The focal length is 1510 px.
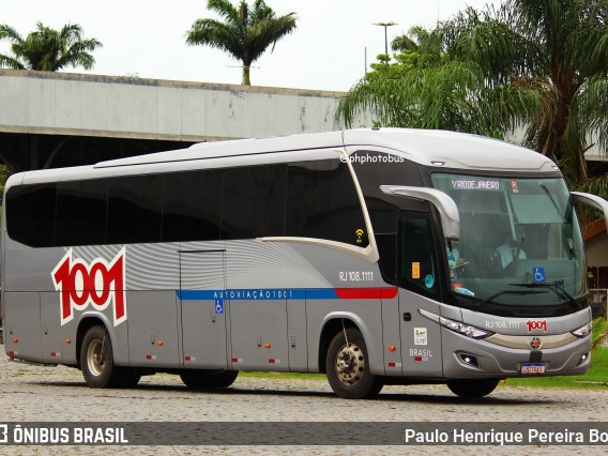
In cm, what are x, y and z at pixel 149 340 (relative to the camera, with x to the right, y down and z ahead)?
(-240, 175, 2341)

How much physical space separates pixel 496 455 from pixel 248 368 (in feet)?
31.0

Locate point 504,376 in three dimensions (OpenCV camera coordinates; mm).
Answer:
(2487, 1837, 18681)

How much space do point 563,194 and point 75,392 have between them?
797cm

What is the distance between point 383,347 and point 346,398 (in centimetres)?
99

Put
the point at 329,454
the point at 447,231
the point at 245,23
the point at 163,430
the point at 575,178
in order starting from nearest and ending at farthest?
the point at 329,454, the point at 163,430, the point at 447,231, the point at 575,178, the point at 245,23

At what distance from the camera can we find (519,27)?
32.5 m

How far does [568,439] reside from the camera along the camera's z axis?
1400cm

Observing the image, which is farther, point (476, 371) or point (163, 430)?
point (476, 371)

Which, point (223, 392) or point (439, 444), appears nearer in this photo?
point (439, 444)

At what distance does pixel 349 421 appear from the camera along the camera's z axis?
16.0m

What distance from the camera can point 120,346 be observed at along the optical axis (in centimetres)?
2393

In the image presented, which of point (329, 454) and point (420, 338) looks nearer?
point (329, 454)

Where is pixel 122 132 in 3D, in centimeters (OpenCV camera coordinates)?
(-556, -293, 4620)

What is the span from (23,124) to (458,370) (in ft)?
93.6

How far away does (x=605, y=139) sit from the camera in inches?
1222

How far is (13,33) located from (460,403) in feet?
206

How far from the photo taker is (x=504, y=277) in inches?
745

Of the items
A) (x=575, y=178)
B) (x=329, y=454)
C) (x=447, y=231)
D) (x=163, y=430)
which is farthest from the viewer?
(x=575, y=178)

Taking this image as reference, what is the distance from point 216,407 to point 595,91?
14858mm

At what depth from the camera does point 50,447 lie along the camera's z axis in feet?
43.9

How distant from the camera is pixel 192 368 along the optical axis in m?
22.8

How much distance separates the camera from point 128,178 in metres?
24.3
